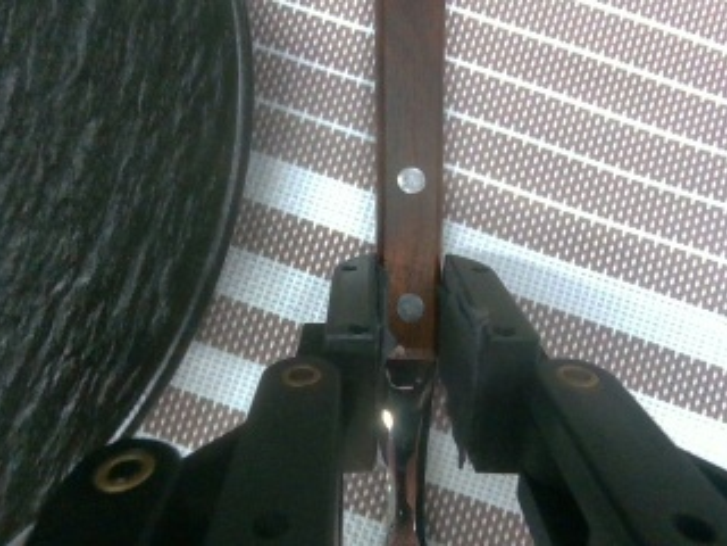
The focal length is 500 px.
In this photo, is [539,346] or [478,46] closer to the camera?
[539,346]

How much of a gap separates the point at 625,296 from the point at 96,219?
115 millimetres

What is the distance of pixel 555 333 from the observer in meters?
0.111

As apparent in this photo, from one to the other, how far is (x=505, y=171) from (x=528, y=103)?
1.8 cm

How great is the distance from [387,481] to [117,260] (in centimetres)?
6.7

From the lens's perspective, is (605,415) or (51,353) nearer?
(605,415)

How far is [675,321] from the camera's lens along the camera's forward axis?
111 millimetres

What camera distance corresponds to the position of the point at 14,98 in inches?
4.11

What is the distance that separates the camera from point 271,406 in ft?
0.203

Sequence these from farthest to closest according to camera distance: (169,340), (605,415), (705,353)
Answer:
(705,353)
(169,340)
(605,415)

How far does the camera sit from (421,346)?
90mm

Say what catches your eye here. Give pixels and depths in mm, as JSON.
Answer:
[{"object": "striped placemat", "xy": [619, 171], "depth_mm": 115}, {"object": "black plate", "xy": [28, 226], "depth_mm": 101}, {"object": "riveted wooden handle", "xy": [410, 114], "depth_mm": 89}]

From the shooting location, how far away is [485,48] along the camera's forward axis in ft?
0.388

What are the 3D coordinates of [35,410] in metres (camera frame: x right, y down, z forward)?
(-0.062, 0.026, 0.092)

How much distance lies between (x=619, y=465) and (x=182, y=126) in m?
0.090

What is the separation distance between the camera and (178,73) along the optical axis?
97 millimetres

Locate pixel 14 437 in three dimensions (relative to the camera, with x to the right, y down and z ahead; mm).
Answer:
(-65, 31, 91)

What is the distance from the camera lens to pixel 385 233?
0.089m
